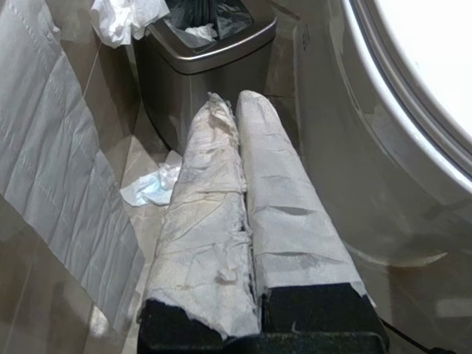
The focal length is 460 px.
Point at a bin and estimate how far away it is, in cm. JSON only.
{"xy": [191, 65], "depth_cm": 60.6}
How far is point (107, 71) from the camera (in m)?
0.681
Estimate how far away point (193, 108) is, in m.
0.693
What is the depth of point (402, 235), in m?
0.625
